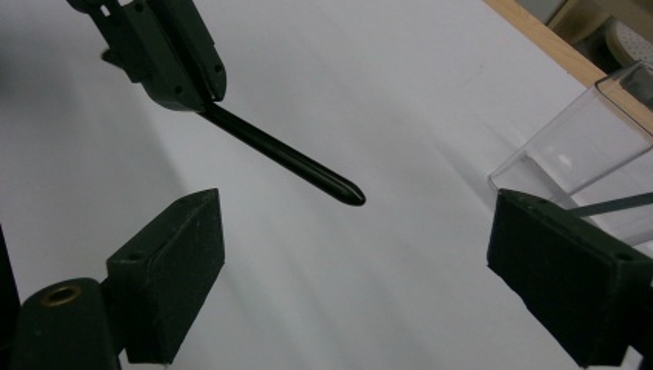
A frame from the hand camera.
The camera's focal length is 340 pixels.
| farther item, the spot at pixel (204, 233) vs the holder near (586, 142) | the holder near (586, 142) |
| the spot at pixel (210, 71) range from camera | 12.4cm |
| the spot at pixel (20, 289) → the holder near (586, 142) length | 32.1cm |
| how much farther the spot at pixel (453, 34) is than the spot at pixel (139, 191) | 15.2cm |
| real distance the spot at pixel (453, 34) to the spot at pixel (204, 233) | 37.0cm |
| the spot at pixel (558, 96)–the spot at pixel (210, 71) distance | 35.7cm |
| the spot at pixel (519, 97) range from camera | 32.6cm |
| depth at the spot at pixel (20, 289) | 17.2cm |
